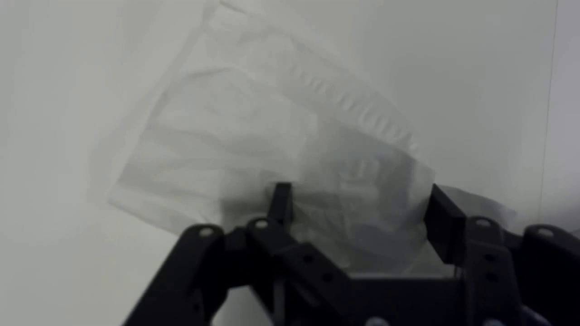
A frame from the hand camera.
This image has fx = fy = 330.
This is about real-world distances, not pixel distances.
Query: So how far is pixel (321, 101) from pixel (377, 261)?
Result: It's about 8.7cm.
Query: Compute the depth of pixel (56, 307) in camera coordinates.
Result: I'd say 15.5cm.
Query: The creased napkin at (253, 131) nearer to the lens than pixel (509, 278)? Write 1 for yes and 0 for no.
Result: 0
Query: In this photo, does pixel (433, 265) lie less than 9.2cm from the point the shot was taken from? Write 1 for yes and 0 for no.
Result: 0
